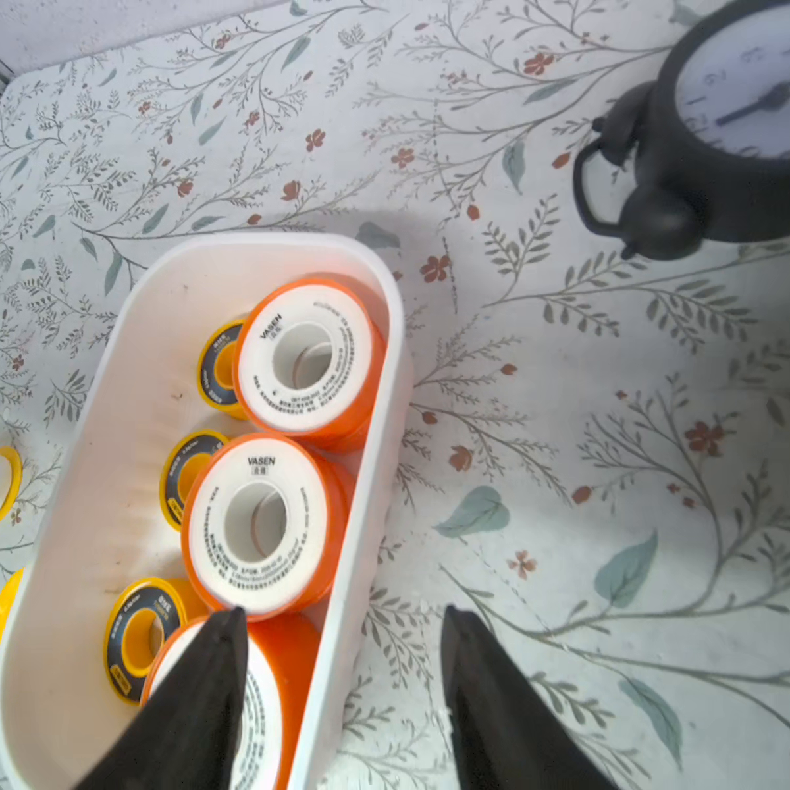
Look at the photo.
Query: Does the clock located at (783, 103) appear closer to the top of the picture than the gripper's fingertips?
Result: Yes.
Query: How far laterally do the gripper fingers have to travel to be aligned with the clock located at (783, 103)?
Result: Right 6.9 inches.
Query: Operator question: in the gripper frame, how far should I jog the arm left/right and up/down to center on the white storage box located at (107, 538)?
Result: Left 5.1 inches, down 3.6 inches.
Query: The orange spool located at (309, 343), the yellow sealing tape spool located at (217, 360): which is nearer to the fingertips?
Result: The orange spool.
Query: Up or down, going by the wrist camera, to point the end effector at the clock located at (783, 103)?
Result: Up.
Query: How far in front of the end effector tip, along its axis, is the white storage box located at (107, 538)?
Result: About 4.7 inches.
